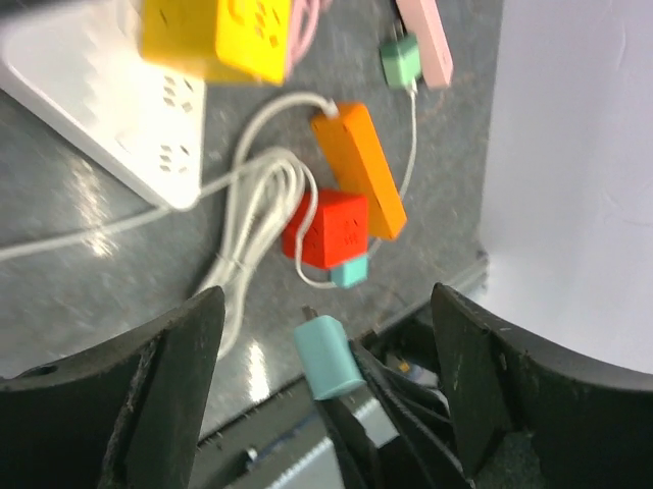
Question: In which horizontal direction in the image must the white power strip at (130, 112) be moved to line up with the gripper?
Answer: Right

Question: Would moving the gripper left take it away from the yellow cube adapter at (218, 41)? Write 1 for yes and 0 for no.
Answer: 0

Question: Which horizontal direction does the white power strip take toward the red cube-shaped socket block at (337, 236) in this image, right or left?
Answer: Right

